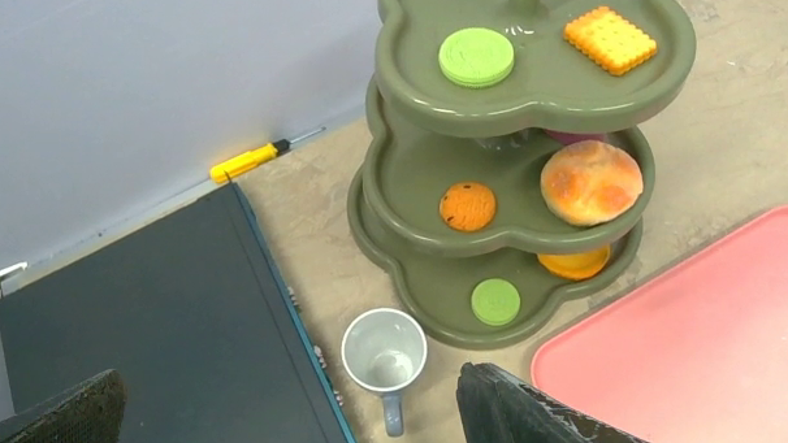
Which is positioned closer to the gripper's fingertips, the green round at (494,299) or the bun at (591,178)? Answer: The bun.
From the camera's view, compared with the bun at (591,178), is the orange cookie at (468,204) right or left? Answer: Left.
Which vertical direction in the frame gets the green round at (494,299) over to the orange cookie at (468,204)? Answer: Up.
